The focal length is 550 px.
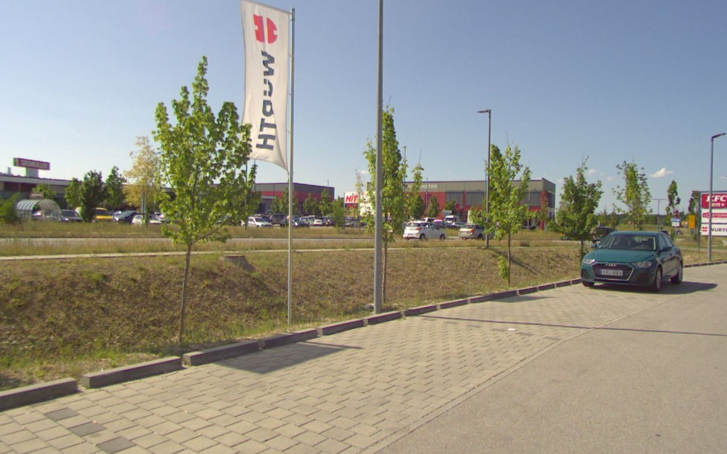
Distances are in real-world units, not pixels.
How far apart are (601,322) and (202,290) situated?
907 cm

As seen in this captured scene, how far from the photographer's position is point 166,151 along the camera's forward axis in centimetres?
1023

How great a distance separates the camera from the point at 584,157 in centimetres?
2729

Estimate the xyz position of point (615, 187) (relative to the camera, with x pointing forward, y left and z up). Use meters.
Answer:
(33.04, -14.58, 2.24)

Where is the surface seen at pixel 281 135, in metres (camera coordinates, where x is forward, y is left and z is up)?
(13.82, 2.10, 2.26)

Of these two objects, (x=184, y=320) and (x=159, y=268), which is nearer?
(x=184, y=320)

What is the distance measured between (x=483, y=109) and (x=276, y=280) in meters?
18.0

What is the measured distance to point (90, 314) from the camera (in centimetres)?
1115

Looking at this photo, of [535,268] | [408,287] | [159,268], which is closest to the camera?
[159,268]

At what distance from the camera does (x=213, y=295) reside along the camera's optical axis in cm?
1361

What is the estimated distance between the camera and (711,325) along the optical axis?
347 inches

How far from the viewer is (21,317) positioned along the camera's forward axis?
10.2 m

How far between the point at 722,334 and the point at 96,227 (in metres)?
38.0

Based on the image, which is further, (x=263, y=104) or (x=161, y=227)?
(x=263, y=104)

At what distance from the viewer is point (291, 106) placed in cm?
1392

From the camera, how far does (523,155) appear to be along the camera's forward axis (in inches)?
865

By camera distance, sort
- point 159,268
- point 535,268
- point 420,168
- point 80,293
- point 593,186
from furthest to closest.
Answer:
1. point 535,268
2. point 593,186
3. point 420,168
4. point 159,268
5. point 80,293

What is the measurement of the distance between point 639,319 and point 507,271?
12.9 meters

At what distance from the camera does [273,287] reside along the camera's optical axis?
15.5 meters

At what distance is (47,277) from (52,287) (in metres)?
0.29

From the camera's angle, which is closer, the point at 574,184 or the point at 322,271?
the point at 322,271

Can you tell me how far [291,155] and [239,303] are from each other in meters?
3.91

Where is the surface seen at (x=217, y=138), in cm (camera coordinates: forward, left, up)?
(1081, 295, 172)
